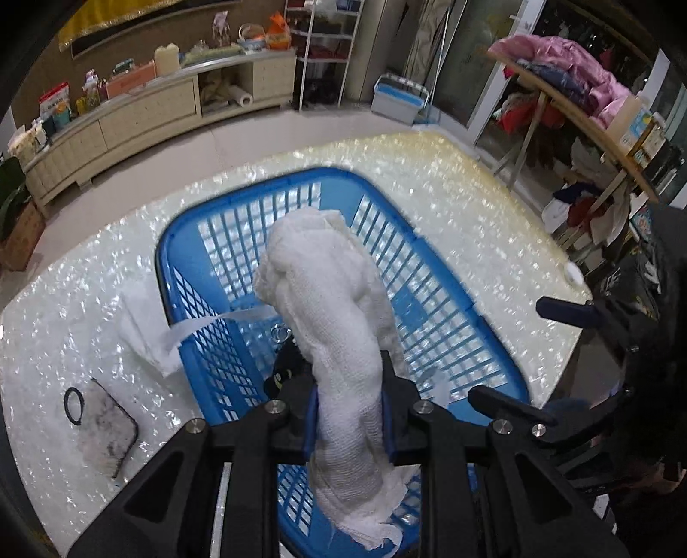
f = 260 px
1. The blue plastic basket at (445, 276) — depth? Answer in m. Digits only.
0.18
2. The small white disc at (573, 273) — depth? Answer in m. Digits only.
0.40
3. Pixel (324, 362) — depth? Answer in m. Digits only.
0.08
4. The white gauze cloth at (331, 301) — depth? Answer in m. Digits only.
0.09
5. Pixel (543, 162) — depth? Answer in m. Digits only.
0.64
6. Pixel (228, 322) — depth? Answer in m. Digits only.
0.24
